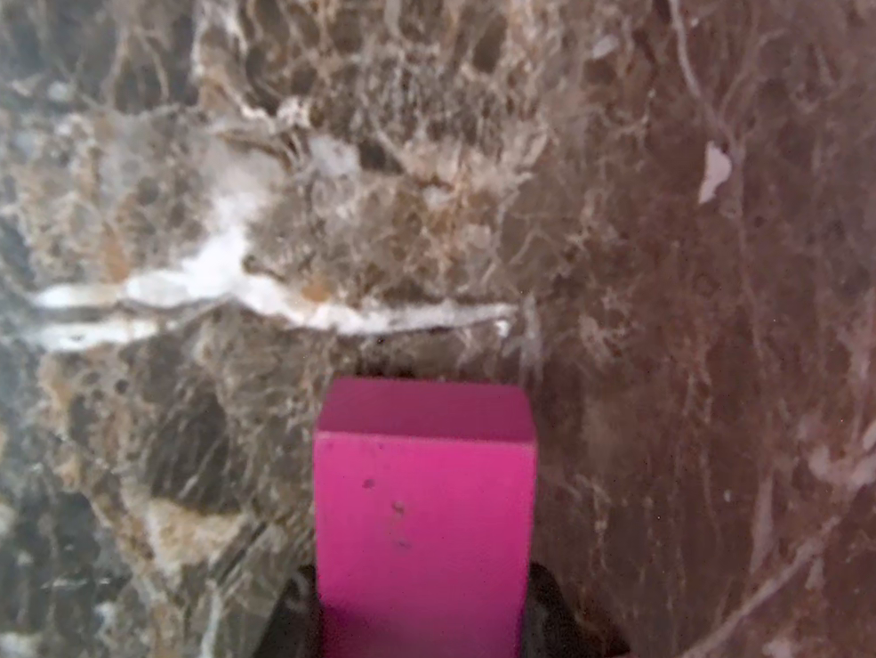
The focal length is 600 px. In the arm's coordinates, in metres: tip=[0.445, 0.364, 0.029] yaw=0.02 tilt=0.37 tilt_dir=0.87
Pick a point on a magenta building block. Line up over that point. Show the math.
Magenta building block: at (424, 515)
Going straight down, the gripper lands at: (415, 594)
Offset right in the image ~ -0.002 m
Offset up in the image ~ 0.020 m
Image right, in the arm's axes = (cos(yaw), sin(yaw)) = (cos(0.02), sin(0.02)) = (1.000, 0.020)
Image up, in the arm's axes = (-sin(yaw), cos(yaw)) = (-0.020, 1.000)
Move = offset right * image right + offset up * image up = -0.002 * (1.000, 0.020) + 0.020 * (-0.020, 1.000) = (-0.002, 0.020) m
Goal = tip + move = (0.445, 0.364) + (-0.002, 0.020) = (0.443, 0.384) m
Length of the move = sqrt((-0.002)**2 + 0.020**2) = 0.02010 m
Lined up before moving (within 0.02 m)? 0.02010 >= 0.02, so no
